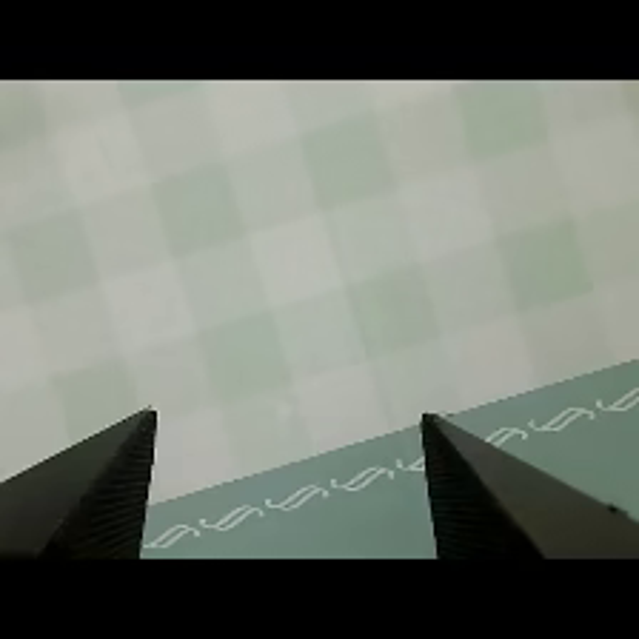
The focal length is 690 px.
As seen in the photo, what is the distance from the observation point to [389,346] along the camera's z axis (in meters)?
0.344

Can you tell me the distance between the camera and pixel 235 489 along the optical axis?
0.349 meters

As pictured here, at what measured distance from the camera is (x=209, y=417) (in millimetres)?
347

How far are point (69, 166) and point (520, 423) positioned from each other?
0.259 m

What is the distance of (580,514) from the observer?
3.30 inches

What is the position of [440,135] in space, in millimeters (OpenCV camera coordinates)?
(70, -96, 337)

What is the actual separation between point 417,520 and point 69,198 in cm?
23.9

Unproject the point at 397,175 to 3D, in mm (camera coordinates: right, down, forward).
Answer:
(49, -77, 338)

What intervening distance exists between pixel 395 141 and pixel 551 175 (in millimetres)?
79

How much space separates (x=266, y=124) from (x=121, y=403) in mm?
158

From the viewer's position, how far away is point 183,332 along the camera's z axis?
345 millimetres

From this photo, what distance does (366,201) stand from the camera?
339mm

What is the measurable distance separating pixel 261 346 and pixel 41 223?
0.126 m

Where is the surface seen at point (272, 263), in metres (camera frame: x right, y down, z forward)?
(-0.013, -0.033, 0.342)

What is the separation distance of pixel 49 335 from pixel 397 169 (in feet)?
0.633

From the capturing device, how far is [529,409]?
1.127 ft

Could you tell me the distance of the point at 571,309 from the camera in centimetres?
34.1

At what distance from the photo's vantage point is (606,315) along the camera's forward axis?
0.340 meters
